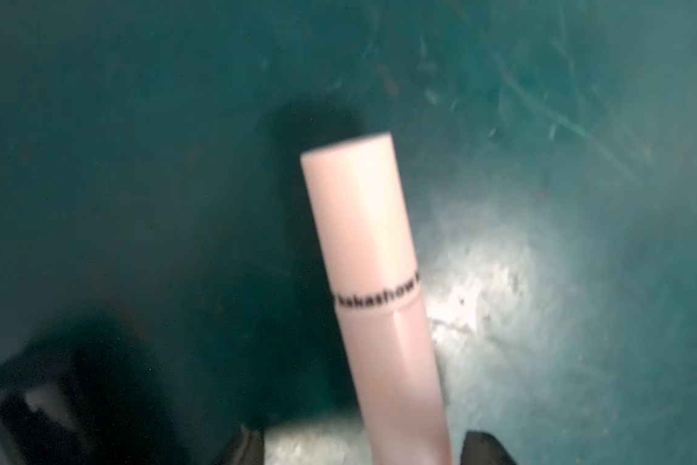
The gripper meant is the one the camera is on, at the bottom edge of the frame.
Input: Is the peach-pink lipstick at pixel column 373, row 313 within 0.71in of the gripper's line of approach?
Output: No.
